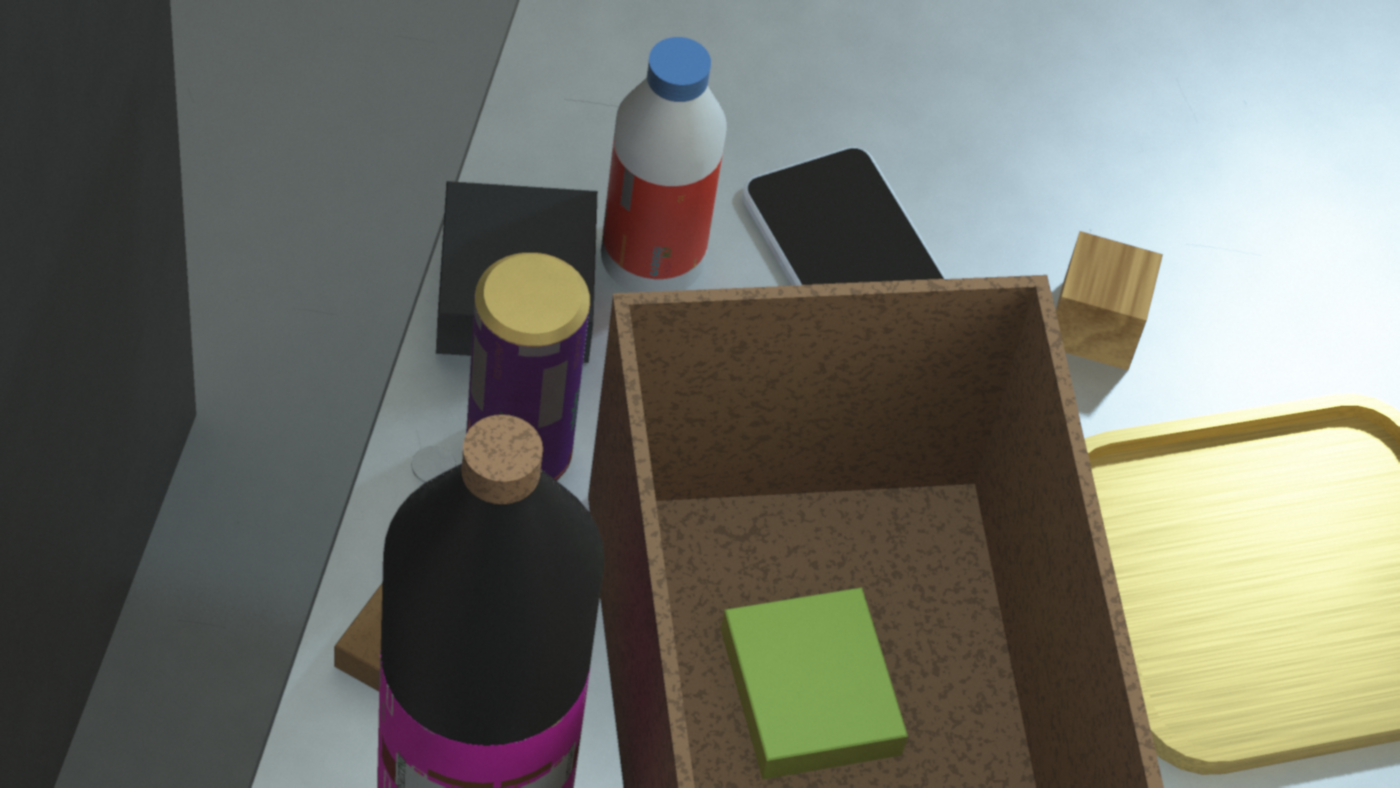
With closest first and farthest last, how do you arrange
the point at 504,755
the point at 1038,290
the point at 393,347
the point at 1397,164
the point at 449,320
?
the point at 504,755 < the point at 1038,290 < the point at 449,320 < the point at 1397,164 < the point at 393,347

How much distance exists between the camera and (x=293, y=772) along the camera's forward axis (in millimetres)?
1452

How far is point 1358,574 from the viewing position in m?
1.566

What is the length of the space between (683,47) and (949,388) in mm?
208

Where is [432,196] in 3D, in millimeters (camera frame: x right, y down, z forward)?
(-225, -166, 2653)

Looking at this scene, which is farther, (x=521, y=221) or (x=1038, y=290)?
(x=521, y=221)

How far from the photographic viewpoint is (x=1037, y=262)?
5.449ft

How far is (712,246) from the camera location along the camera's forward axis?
164.6 cm

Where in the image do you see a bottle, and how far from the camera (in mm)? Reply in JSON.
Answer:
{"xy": [664, 172], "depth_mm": 1540}

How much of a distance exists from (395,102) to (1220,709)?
1.357 metres

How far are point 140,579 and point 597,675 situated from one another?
998 mm

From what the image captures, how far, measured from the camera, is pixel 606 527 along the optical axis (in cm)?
148.0

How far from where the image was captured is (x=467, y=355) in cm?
159.1

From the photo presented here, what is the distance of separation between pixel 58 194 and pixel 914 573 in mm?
668

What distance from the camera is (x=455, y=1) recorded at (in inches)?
109.32

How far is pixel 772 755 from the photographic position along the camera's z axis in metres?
1.454

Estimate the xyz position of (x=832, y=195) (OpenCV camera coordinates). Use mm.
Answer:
(70, -105, 1663)

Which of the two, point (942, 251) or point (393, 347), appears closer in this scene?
point (942, 251)
